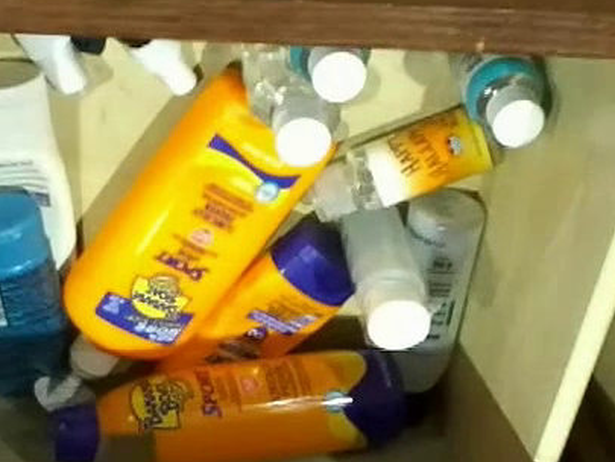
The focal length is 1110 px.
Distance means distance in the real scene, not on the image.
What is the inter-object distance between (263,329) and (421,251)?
0.097 meters

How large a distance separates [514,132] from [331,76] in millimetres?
91

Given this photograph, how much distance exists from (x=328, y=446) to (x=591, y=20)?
31.6cm

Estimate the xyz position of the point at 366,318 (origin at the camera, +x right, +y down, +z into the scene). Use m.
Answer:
(0.029, 0.043, 0.544)

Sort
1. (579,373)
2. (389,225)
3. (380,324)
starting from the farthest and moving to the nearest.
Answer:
(389,225)
(380,324)
(579,373)

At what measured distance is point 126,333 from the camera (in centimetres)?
57.9

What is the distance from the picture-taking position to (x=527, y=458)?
52.3 centimetres

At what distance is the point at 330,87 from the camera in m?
0.479

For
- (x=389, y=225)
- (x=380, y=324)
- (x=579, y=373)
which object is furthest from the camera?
(x=389, y=225)

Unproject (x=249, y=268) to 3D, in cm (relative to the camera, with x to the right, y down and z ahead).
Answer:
(-3.1, 2.0, 59.8)

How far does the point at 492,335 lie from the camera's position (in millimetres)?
581

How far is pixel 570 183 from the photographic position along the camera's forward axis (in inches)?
19.69

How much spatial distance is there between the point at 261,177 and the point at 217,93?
4.5cm

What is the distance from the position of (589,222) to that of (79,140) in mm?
254

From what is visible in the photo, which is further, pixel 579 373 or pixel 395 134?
pixel 395 134

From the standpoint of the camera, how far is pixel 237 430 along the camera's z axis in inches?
23.25

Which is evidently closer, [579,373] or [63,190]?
[579,373]

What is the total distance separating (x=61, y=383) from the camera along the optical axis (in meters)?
0.613

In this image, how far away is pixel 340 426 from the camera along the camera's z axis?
2.010 feet

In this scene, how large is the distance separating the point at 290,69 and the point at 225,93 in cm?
4.0

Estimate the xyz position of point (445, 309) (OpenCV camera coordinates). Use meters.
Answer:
(0.075, 0.044, 0.615)

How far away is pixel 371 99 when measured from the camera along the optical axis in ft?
1.892
